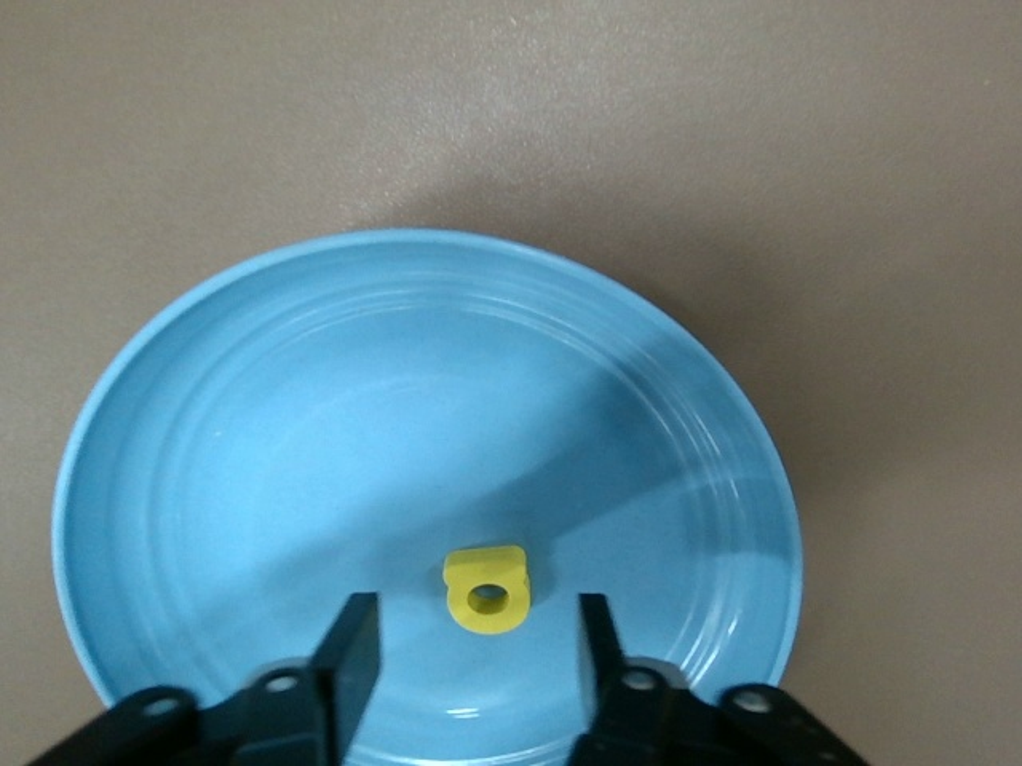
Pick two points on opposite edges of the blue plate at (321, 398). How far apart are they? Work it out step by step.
Physical size ~ 18.6 cm
Edge pixels: (55, 497), (792, 497)
Size in the image = 792 - 55 = 737 px
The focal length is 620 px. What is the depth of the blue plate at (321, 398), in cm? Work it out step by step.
Depth = focal length * physical size / size in the image = 620 * 18.6 / 737 = 15.6 cm
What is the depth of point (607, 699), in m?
0.108
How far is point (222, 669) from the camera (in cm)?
19.3
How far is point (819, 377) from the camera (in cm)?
17.0
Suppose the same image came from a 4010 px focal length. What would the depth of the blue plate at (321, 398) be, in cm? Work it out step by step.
Depth = focal length * physical size / size in the image = 4010 * 18.6 / 737 = 101.2 cm
